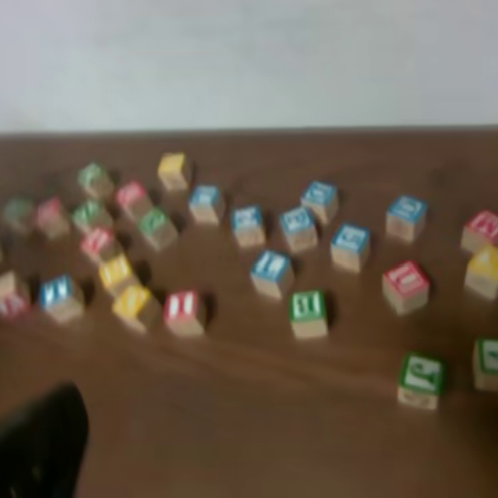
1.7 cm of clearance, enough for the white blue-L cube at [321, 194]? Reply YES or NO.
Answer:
NO.
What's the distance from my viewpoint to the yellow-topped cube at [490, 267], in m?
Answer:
About 0.390 m from the camera.
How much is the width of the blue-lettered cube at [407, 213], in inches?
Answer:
Best guess: 1.5 in.
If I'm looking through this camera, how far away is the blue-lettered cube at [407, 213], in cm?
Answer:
44.3 cm, roughly.
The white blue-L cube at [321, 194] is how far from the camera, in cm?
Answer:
48.1 cm or so.
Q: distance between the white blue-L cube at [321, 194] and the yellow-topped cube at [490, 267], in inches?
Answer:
Just about 7.3 in.
